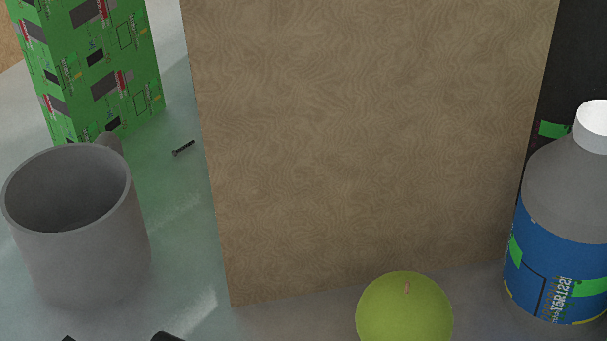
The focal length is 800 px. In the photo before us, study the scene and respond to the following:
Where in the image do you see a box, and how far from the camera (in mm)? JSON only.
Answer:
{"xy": [85, 33], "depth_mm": 578}

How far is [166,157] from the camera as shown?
0.646 meters

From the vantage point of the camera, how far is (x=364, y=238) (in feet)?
1.694

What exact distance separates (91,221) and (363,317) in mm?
229

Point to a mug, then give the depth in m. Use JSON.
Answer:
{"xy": [74, 202], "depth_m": 0.581}

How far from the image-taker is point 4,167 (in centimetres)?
64.5

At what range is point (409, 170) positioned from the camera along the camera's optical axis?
480 millimetres

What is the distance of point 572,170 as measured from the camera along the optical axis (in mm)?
440

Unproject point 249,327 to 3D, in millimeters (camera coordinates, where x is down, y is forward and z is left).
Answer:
(103, 528, 35)

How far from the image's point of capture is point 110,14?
1.939ft

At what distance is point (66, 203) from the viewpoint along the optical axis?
0.579 metres

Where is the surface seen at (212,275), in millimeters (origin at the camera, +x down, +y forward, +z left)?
(73, 559, 64)

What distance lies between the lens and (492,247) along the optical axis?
551mm

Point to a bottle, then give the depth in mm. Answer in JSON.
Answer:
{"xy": [575, 224], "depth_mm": 442}
